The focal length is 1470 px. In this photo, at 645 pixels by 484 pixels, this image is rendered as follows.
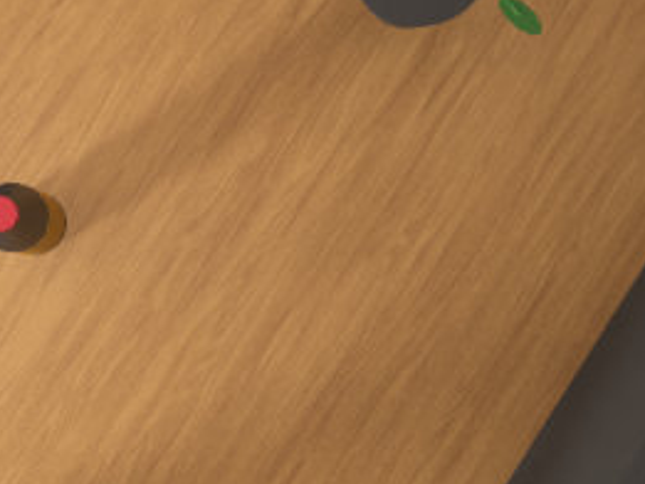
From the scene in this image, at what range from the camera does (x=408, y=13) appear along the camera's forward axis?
1.346 meters

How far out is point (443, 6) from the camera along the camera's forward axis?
1347 millimetres

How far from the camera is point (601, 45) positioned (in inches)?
58.05

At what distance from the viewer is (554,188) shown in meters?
1.468
